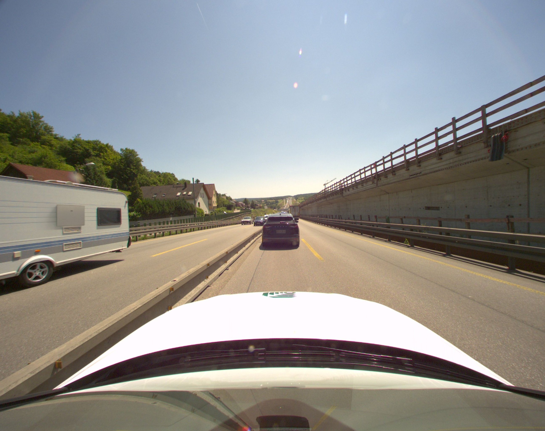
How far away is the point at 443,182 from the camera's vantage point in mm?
11938

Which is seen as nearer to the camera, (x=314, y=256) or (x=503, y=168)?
(x=314, y=256)

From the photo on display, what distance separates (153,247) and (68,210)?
216 inches

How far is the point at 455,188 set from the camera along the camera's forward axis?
1135cm

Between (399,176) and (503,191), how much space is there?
19.8 feet

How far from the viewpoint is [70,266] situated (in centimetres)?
551

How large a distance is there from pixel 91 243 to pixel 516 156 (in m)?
15.0

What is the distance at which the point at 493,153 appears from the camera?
25.8 feet

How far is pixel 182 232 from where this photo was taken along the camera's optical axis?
19883 mm

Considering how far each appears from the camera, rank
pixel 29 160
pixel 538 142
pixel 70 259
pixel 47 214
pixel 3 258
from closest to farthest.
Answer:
1. pixel 3 258
2. pixel 47 214
3. pixel 70 259
4. pixel 538 142
5. pixel 29 160

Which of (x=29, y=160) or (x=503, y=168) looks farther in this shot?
(x=29, y=160)

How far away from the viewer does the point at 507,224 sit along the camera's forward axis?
750 cm

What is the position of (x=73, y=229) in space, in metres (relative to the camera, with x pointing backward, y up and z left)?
(-5.57, -0.41, 5.53)

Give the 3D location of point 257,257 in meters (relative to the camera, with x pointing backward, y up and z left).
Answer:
(-7.41, -1.55, 0.70)

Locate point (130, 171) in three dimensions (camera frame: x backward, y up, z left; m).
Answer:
(-70.46, 14.60, 50.36)

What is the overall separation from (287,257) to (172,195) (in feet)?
182

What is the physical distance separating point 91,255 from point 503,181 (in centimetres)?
1590

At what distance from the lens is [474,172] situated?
9.76 m

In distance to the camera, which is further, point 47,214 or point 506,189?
point 506,189

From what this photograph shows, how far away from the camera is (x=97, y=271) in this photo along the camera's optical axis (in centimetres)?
594

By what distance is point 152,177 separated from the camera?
76.7m

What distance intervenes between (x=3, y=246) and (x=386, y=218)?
1808 centimetres

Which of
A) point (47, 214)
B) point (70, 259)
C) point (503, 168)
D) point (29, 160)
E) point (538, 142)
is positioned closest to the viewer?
point (47, 214)
